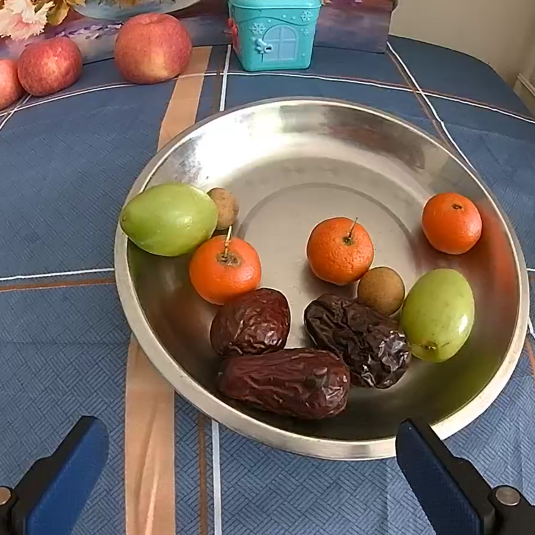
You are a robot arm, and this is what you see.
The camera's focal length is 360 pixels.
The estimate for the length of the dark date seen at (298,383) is 5 centimeters.
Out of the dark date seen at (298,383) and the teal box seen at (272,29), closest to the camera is the dark date.
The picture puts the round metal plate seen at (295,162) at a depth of 23 centimeters.
